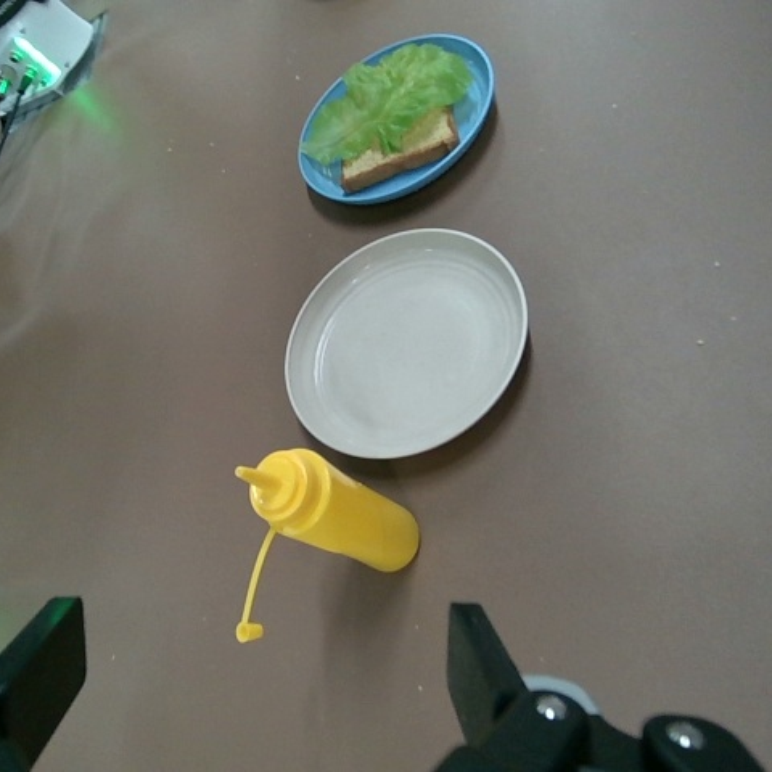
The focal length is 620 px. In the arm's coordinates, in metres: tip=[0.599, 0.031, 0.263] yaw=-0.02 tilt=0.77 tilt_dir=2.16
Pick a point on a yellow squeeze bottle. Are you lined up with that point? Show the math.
Yellow squeeze bottle: pixel (314, 505)
Spot straight below the gripper: (510, 669)
Error right in the image ≈ -0.050 m
Error up in the image ≈ 0.070 m
Image right, in the arm's axes = (cos(yaw), sin(yaw)) = (cos(-0.02), sin(-0.02)) = (1.000, -0.020)
Image up, in the arm's axes = (-sin(yaw), cos(yaw)) = (0.020, 1.000)
Move = error right × image right + error up × image up = -0.050 × (1.000, -0.020) + 0.070 × (0.020, 1.000) = (-0.049, 0.071) m
New position = tip + move = (0.599, 0.031) + (-0.049, 0.071) = (0.550, 0.102) m
Distance to move = √((-0.049)² + 0.071²) = 0.086 m
Lined up (within 0.02 m)? 0.086 ≥ 0.02, so no
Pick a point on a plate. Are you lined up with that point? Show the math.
Plate: pixel (407, 338)
Spot straight below the gripper: (510, 669)
Error right in the image ≈ -0.040 m
Error up in the image ≈ 0.245 m
Image right, in the arm's axes = (cos(yaw), sin(yaw)) = (cos(-0.02), sin(-0.02)) = (1.000, -0.020)
Image up, in the arm's axes = (-sin(yaw), cos(yaw)) = (0.020, 1.000)
Move = error right × image right + error up × image up = -0.040 × (1.000, -0.020) + 0.245 × (0.020, 1.000) = (-0.035, 0.246) m
New position = tip + move = (0.599, 0.031) + (-0.035, 0.246) = (0.564, 0.277) m
Distance to move = √((-0.035)² + 0.246²) = 0.248 m
Lined up (within 0.02 m)? 0.248 ≥ 0.02, so no
